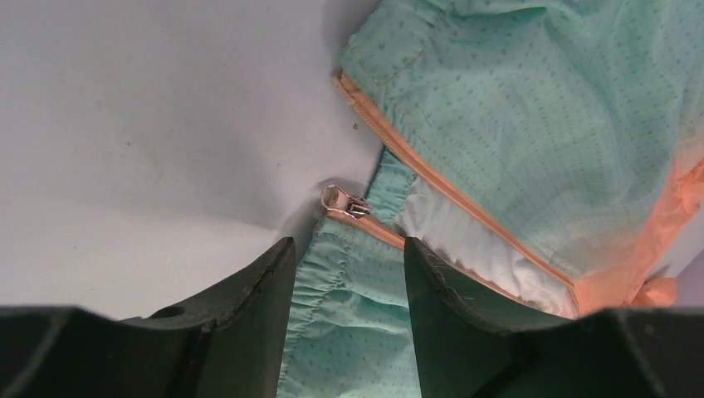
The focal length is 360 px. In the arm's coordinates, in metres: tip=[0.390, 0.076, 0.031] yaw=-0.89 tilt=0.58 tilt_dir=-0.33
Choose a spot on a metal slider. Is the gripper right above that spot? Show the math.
Metal slider: at (344, 201)
Going straight down, the gripper lands at: (332, 223)
Error right in the picture ≈ 0.008 m
Error up in the picture ≈ 0.007 m
Picture right, in the arm's axes = (cos(yaw), sin(yaw)) = (cos(-0.89), sin(-0.89)) = (0.629, -0.777)
Picture up, in the arm's axes = (-sin(yaw), cos(yaw)) = (0.777, 0.629)
Move = error right × picture right + error up × picture up = 0.008 × (0.629, -0.777) + 0.007 × (0.777, 0.629) = (0.010, -0.002) m
New position = tip + move = (0.390, 0.076) + (0.010, -0.002) = (0.400, 0.074) m
Length of the move = √(0.010² + (-0.002)²) = 0.010 m
Lined up (within 0.02 m)? 0.010 < 0.02, so yes
